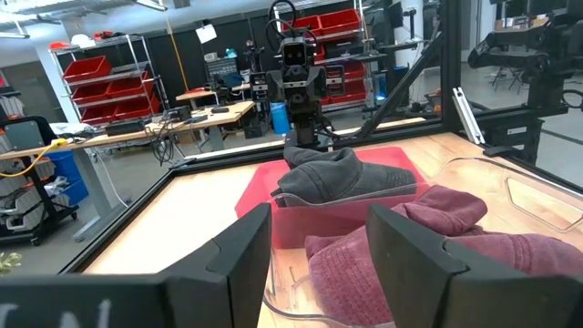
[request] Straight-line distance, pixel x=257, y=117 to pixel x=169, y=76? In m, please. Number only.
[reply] 2.01
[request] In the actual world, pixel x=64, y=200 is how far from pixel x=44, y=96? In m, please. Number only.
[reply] 2.32
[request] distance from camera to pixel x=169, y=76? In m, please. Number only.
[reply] 3.92
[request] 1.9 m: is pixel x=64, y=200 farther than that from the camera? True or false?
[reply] true
